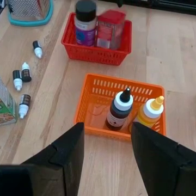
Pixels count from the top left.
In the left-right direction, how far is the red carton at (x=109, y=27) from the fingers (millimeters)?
right: 30
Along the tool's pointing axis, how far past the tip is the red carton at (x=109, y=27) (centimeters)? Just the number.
29.9
